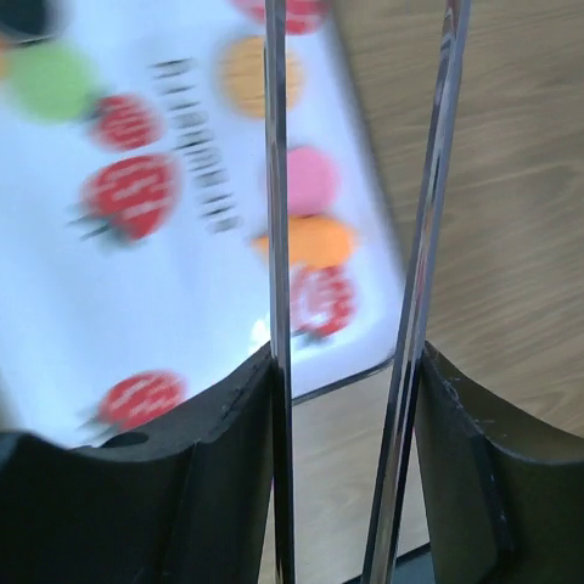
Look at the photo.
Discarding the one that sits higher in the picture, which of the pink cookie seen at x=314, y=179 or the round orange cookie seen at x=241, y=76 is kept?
the pink cookie

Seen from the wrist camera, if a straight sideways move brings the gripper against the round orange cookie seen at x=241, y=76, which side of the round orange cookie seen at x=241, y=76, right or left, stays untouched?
left

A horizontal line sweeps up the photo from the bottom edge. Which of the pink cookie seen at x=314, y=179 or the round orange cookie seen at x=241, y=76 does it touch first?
the pink cookie

